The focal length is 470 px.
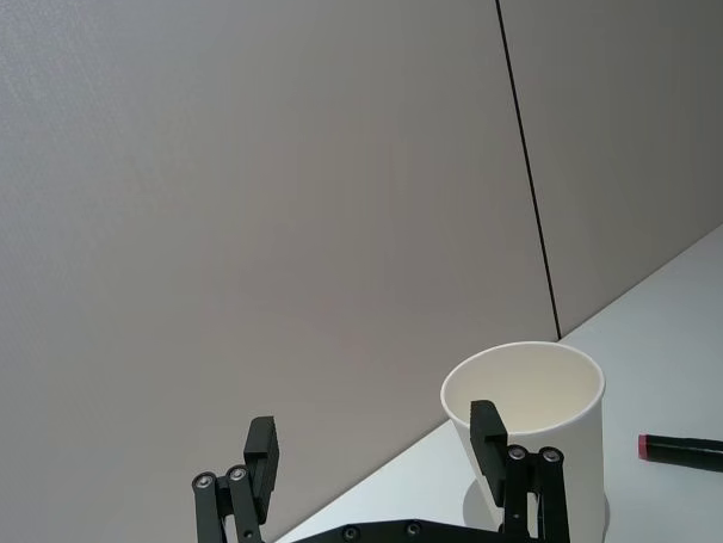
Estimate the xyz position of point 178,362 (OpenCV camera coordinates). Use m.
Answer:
(-0.122, 0.060, 0.310)

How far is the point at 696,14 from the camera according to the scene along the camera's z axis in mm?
546

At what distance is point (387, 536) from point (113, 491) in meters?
0.258

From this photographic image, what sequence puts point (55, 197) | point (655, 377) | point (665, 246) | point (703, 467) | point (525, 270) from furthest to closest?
point (665, 246) → point (525, 270) → point (655, 377) → point (703, 467) → point (55, 197)

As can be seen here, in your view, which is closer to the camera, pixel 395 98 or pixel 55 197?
pixel 55 197

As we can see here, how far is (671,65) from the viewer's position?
0.539 meters

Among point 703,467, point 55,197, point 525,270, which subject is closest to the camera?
point 55,197

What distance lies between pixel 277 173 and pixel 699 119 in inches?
21.96

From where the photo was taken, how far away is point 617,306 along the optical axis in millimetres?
535

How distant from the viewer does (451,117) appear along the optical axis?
15.71 inches

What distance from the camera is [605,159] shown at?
1.665ft

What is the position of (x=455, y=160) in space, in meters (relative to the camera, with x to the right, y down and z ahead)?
(0.081, -0.096, 0.407)

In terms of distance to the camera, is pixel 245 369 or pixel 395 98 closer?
pixel 245 369

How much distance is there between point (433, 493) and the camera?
363 millimetres

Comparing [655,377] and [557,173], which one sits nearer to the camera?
[655,377]

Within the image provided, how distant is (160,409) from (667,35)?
63.6 cm

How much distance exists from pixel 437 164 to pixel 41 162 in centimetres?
28.2

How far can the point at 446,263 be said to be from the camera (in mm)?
415

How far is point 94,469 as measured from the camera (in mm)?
291

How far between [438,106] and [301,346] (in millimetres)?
226

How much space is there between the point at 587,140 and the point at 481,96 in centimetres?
15.2

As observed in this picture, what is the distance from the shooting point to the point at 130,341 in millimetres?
294

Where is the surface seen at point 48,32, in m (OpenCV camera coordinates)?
(-0.172, -0.131, 0.253)
